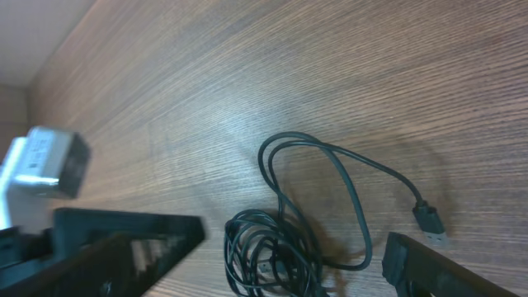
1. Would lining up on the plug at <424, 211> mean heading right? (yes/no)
Yes.
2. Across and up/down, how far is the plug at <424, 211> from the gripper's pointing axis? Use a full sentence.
To center the plug at <424, 211> on the tool axis, the gripper moves 10.5 cm right and 3.8 cm down.
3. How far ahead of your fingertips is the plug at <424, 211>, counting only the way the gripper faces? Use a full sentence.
Measured along the approach axis, the fingertips are short of the plug at <424, 211> by 6.8 cm.
